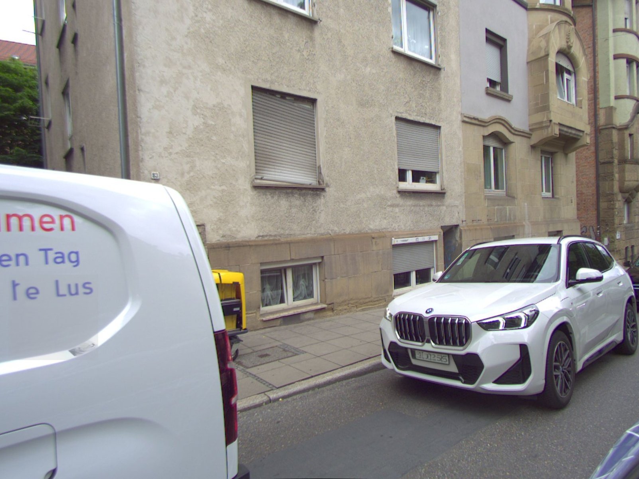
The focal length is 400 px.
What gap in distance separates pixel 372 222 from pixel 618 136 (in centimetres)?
1820

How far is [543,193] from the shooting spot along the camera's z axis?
47.3 ft

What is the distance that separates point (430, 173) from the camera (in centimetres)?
1080

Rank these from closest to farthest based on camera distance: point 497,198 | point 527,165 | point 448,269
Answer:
point 448,269 < point 497,198 < point 527,165

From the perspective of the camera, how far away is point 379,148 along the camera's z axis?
349 inches

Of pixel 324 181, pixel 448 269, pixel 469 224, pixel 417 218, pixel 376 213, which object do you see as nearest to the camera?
pixel 448 269

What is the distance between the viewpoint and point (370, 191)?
343 inches

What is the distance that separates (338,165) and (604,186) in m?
18.6

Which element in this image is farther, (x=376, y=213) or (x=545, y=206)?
(x=545, y=206)

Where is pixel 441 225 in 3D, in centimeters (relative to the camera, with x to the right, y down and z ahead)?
(319, -35, 1031)

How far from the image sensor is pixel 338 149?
812 centimetres

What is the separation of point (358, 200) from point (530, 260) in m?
3.53

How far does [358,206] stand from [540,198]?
923 centimetres

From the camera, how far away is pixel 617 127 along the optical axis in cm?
1961

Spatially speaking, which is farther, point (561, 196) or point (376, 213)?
point (561, 196)

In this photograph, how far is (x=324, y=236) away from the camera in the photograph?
25.7 feet

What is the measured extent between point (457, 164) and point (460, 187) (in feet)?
1.98

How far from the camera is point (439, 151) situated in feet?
34.3

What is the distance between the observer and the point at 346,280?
26.7 feet

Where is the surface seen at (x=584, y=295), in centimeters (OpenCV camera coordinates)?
(282, 57, 421)

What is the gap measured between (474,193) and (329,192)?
5527 mm

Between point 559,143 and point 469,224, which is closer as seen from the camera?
point 469,224

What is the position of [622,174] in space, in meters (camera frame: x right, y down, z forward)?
(15.39, -3.16, 20.01)
